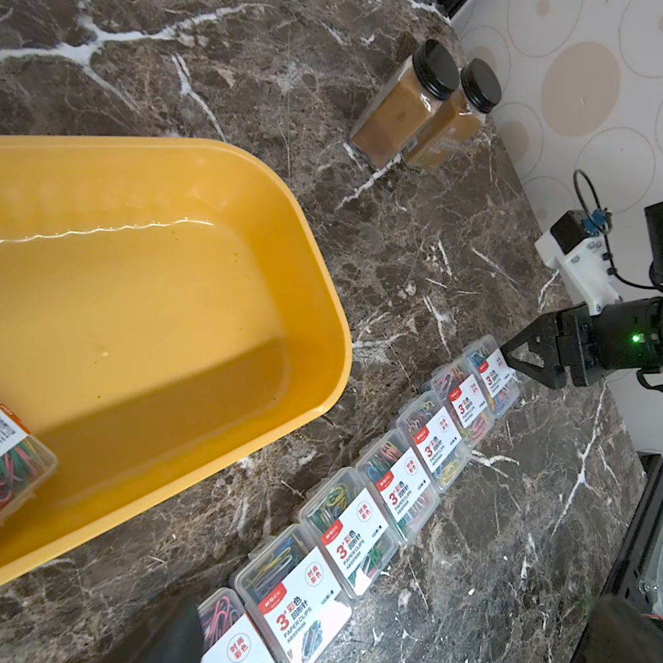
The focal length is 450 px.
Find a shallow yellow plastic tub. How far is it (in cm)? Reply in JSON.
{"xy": [108, 272], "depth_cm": 26.3}
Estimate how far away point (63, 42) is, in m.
0.282
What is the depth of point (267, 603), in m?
0.256
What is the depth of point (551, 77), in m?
0.620
